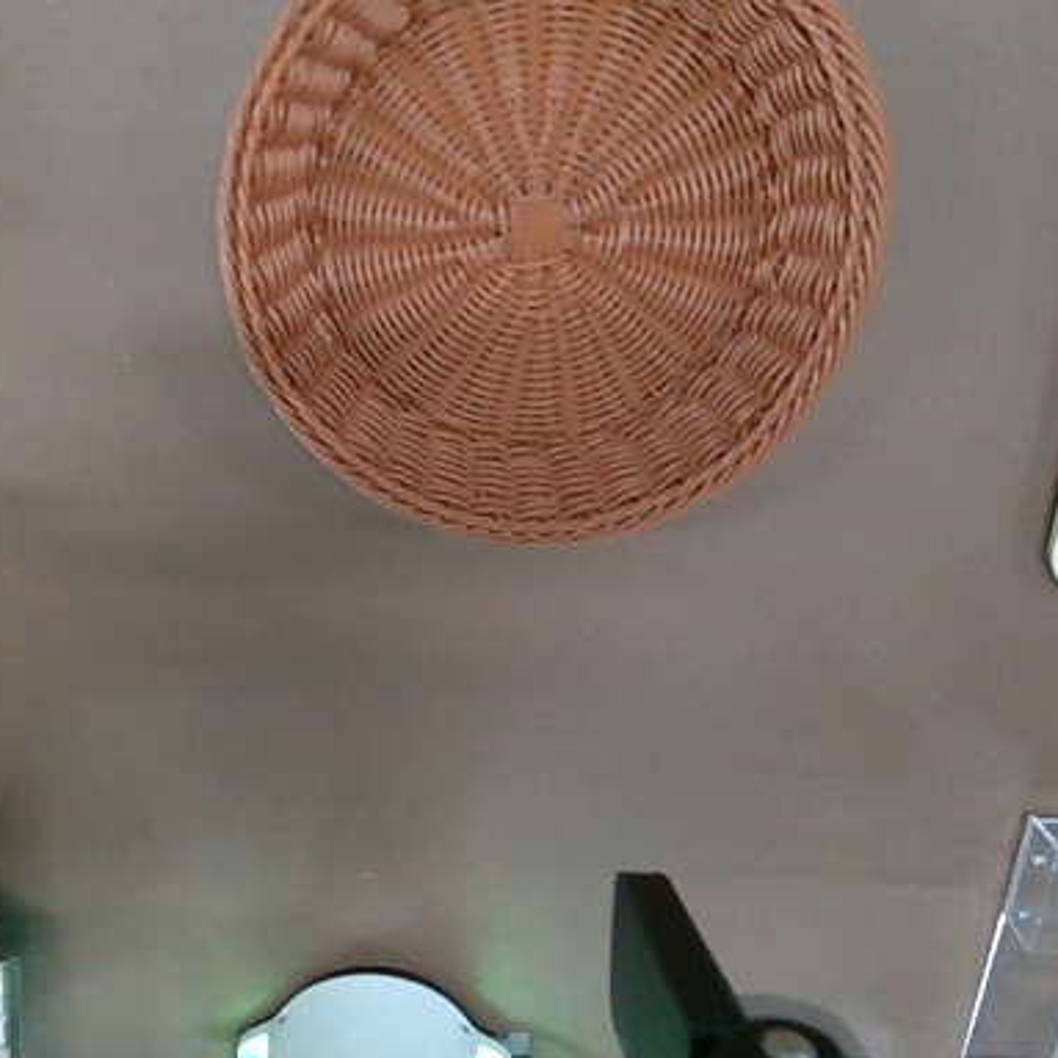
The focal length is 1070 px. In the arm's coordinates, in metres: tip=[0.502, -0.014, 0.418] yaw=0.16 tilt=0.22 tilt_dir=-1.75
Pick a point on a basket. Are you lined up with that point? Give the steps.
Basket: pixel (551, 200)
Where the gripper would land: (416, 354)
Error right in the picture ≈ 0.064 m
Error up in the picture ≈ 0.074 m
Picture right, in the arm's axes = (cos(yaw), sin(yaw)) = (cos(0.16), sin(0.16)) = (0.987, 0.159)
Picture up, in the arm's axes = (-sin(yaw), cos(yaw)) = (-0.159, 0.987)
Move = error right * picture right + error up * picture up = 0.064 * (0.987, 0.159) + 0.074 * (-0.159, 0.987) = (0.051, 0.083) m
Target = tip + move = (0.502, -0.014) + (0.051, 0.083) = (0.553, 0.069) m
Distance to move = sqrt(0.051^2 + 0.083^2) = 0.097 m
Lined up (within 0.02 m)? 0.097 >= 0.02, so no
